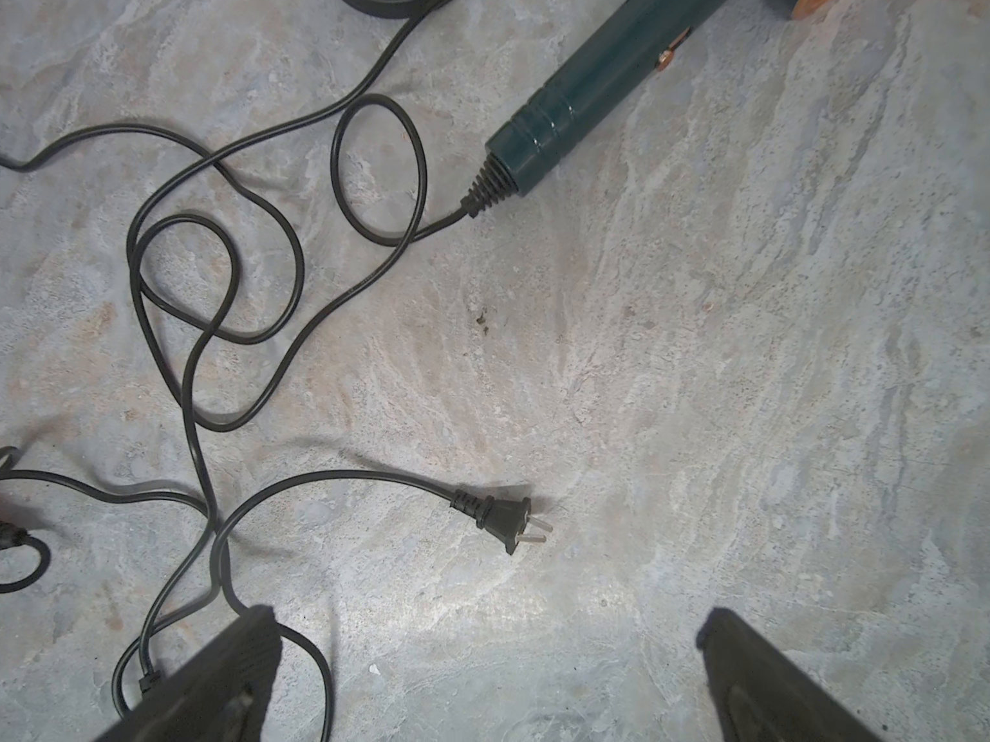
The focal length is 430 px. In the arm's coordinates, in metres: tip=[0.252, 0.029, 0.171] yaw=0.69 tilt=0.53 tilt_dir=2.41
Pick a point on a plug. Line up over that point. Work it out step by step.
Plug: pixel (503, 518)
Spot straight below the gripper: (513, 489)
Error right in the image: about -0.004 m
Error up in the image: about -0.013 m
Image right, in the arm's axes = (cos(yaw), sin(yaw)) = (cos(0.69), sin(0.69)) = (0.771, 0.637)
Image up, in the arm's axes = (-sin(yaw), cos(yaw)) = (-0.637, 0.771)
Move = error right * image right + error up * image up = -0.004 * (0.771, 0.637) + (-0.013) * (-0.637, 0.771) = (0.005, -0.013) m
Target = tip + move = (0.252, 0.029) + (0.005, -0.013) = (0.257, 0.016) m
Length of the move = sqrt(0.005^2 + (-0.013)^2) = 0.014 m
Lined up before the move (within 0.02 m)? 0.014 < 0.02, so yes
